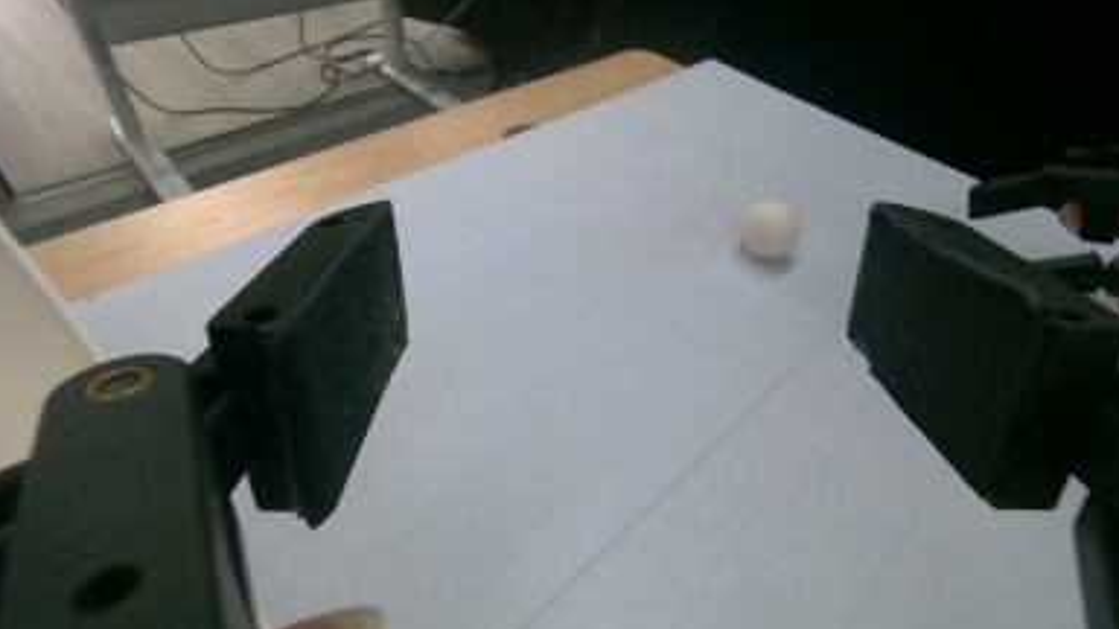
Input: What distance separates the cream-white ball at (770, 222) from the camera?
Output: approx. 16.4 inches
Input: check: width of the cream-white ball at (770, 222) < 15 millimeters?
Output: no
